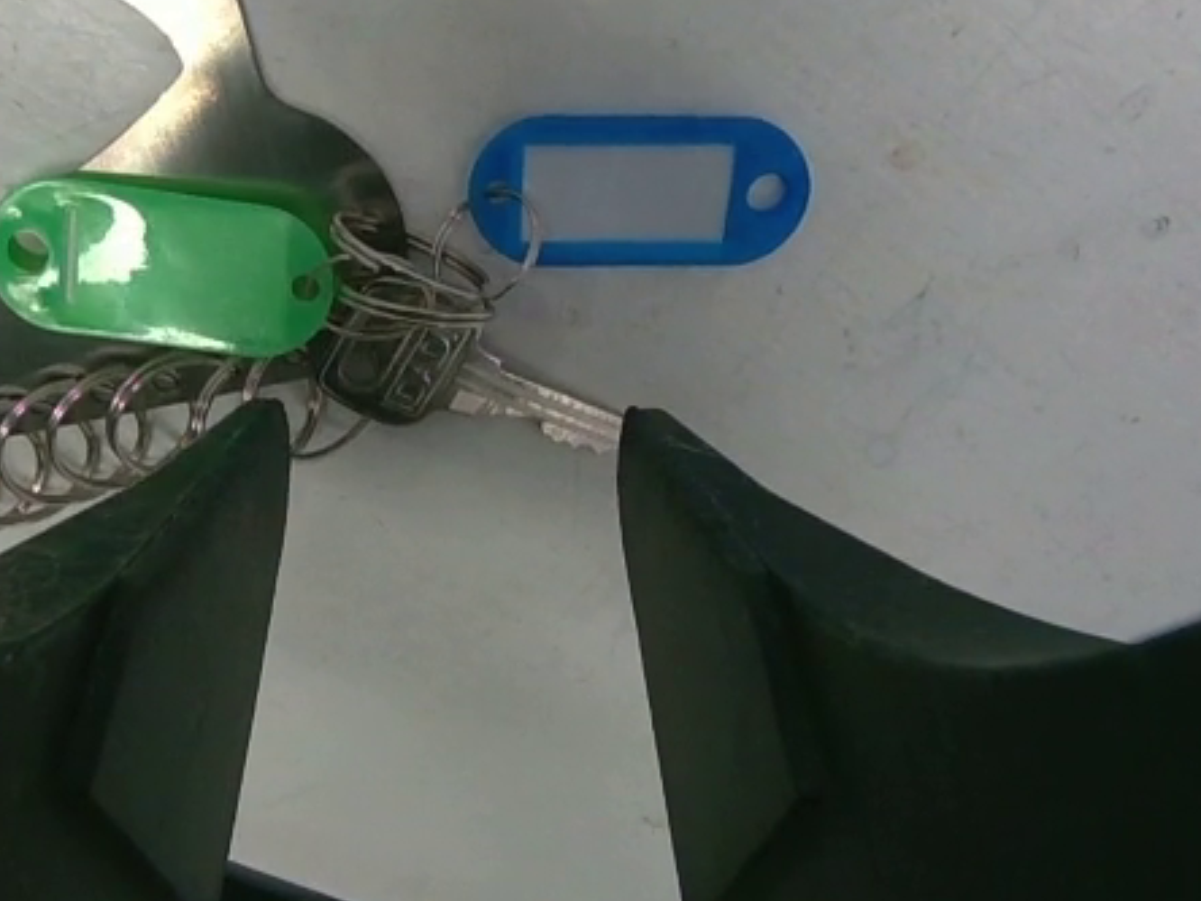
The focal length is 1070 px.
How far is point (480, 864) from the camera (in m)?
0.228
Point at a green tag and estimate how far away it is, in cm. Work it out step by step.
Position in the image: (144, 258)
Edge pixels: (151, 341), (168, 182)
Size in the image = √((168 - 151)² + (341 - 182)²) = 160 px
Real size ≈ 2.3 cm
Depth = focal length · real size / size in the image = 1070 · 2.3 / 160 = 15.4 cm
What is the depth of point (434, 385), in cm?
16.3
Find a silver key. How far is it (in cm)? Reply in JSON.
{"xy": [488, 390], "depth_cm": 16.8}
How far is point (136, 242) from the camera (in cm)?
14.5
